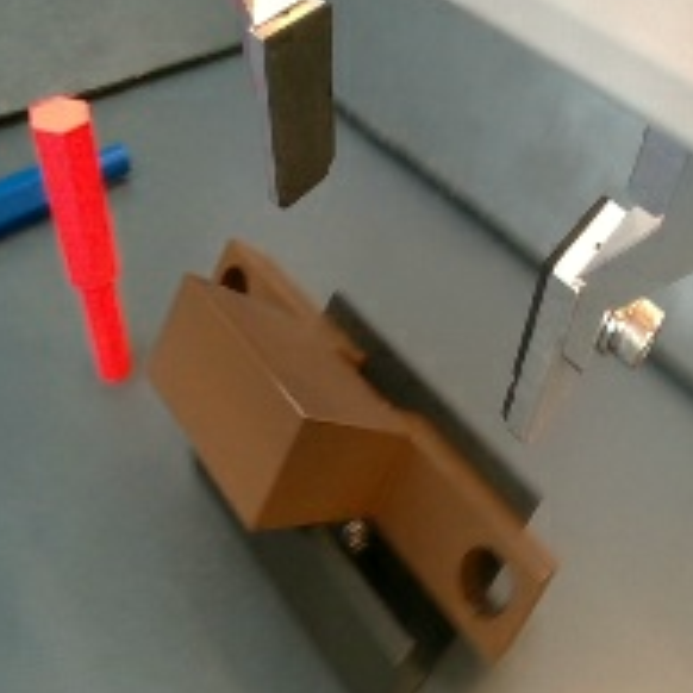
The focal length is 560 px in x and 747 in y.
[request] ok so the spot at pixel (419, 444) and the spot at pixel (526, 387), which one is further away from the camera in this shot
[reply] spot at pixel (419, 444)
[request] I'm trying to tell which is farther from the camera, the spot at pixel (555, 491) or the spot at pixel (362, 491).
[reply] spot at pixel (555, 491)
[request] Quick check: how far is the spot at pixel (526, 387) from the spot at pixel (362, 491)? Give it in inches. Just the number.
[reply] 3.7
